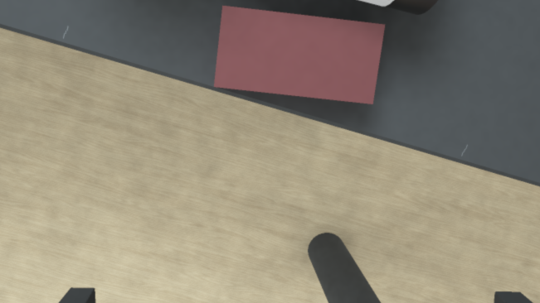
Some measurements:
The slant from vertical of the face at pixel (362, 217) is 90°.
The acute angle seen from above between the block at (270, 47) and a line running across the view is 7°.
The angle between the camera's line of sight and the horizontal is 76°.
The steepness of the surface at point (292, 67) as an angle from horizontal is 0°.
